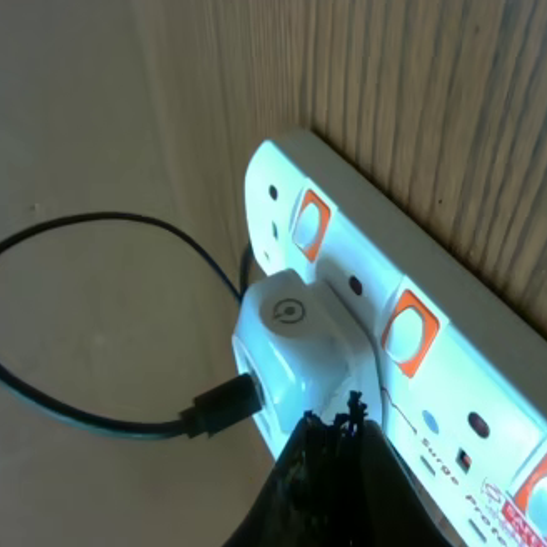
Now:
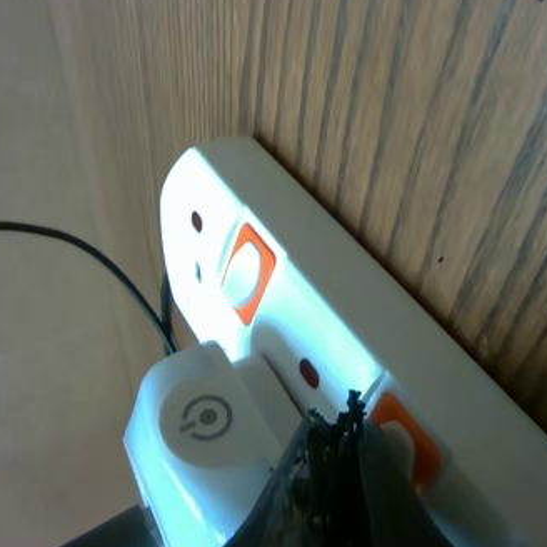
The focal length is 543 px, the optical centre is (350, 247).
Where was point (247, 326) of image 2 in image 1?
[312, 262]
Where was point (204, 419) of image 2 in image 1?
[287, 312]
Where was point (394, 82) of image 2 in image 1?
[402, 84]
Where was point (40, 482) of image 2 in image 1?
[138, 452]
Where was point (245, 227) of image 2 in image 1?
[308, 192]
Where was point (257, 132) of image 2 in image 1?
[313, 126]
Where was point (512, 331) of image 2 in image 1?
[486, 243]
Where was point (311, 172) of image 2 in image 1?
[353, 151]
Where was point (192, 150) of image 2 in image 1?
[267, 142]
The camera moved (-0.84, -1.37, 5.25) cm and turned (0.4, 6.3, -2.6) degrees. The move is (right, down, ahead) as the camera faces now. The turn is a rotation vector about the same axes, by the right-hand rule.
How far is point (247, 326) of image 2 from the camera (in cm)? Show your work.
Same point in image 1: (312, 262)
Lens distortion: small
With the camera's turn undone = (312, 262) rotated by (-0.4, -6.3, 2.6) degrees = (251, 263)
Shift in y = 263 − 326 = -63 px
Pixels from centre = 263 − 247 = 16 px
Depth = (focal length × move down − pixels from centre × move ahead) ÷ shift = (543 × (-1.37) − 16 × 5.25) ÷ (-63) = (-743.91 − 84) ÷ (-63) = -827.91 ÷ (-63) = 13.1 cm
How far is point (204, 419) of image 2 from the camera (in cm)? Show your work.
Same point in image 1: (287, 312)
Lens distortion: small
With the camera's turn undone = (287, 312) rotated by (-0.4, -6.3, 2.6) degrees = (222, 313)
Shift in y = 313 − 419 = -106 px
Pixels from centre = 313 − 247 = 66 px
Depth = (focal length × move down − pixels from centre × move ahead) ÷ shift = (543 × (-1.37) − 66 × 5.25) ÷ (-106) = (-743.91 − 346.5) ÷ (-106) = -1090.41 ÷ (-106) = 10.3 cm
